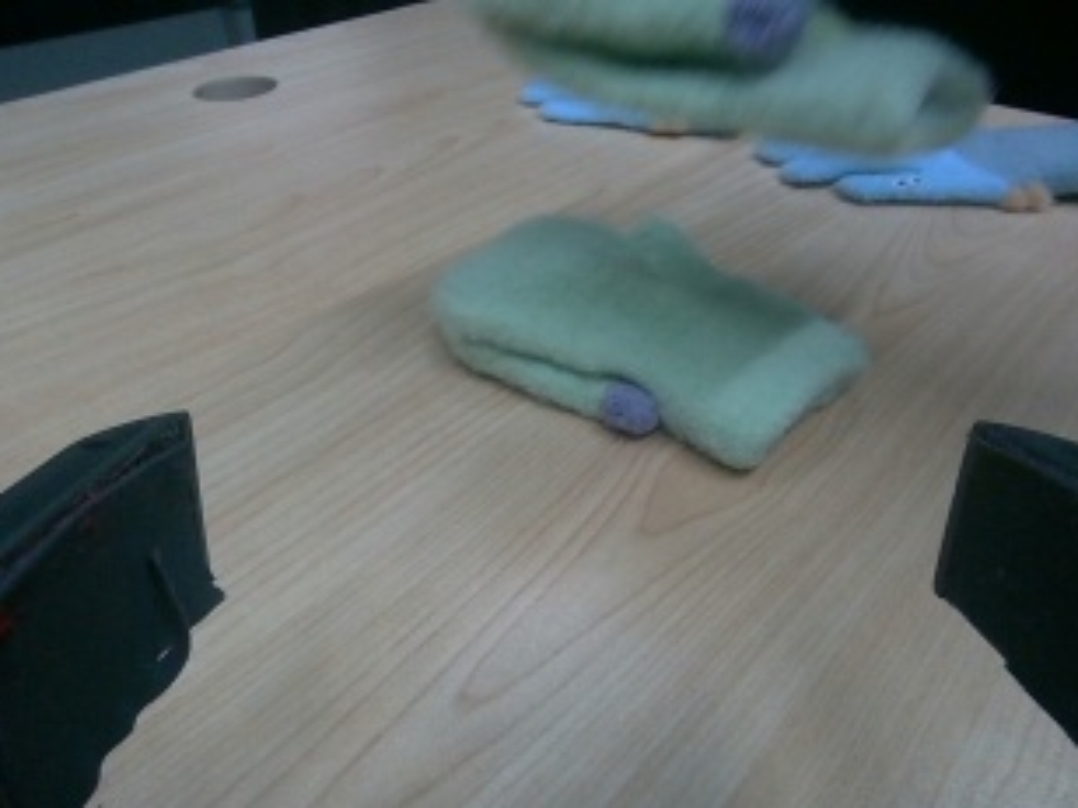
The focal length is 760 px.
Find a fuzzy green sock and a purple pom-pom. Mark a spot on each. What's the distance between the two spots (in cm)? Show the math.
Fuzzy green sock: at (589, 313), depth ≈ 21.1 cm
Purple pom-pom: at (628, 410), depth ≈ 19.8 cm
Gap across the image ≈ 2.9 cm
Depth gap = 21.1 - 19.8 = 1.3 cm
Distance = √(gap across the image² + depth gap²) = √(2.9² + 1.3²) = 3.2 cm
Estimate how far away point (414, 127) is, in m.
0.394
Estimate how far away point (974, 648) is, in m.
0.152
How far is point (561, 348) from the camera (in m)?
0.207
